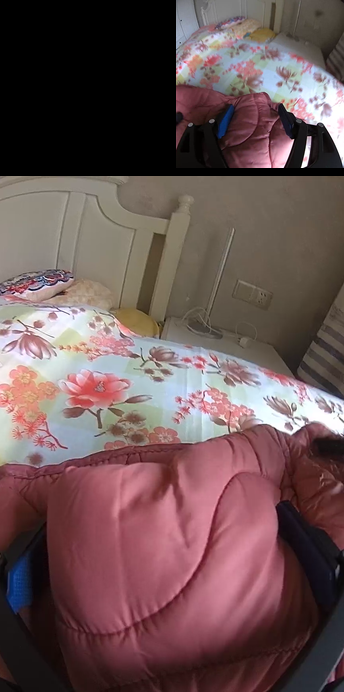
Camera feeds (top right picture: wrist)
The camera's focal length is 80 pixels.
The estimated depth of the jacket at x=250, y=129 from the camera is 9.6 centimeters.
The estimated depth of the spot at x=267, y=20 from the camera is 66.5 centimeters.
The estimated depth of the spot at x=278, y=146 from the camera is 8.7 centimeters.
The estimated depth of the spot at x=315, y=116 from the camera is 13.6 centimeters.
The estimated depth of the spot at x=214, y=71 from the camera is 19.1 centimeters.
